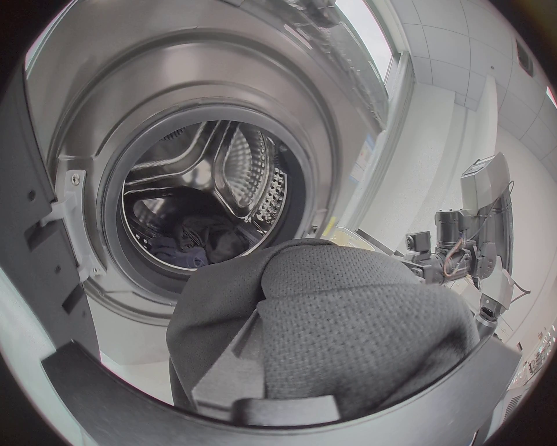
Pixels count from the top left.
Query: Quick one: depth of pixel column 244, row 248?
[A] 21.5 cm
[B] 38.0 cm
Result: B
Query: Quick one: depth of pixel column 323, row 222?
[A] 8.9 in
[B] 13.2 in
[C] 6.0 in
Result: B
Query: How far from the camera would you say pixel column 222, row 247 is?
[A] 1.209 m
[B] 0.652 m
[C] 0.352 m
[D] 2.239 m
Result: C
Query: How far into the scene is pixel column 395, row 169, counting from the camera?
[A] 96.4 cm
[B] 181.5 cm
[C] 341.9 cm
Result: B
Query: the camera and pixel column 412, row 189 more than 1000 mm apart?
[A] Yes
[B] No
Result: A
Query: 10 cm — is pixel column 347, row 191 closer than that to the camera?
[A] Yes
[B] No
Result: B
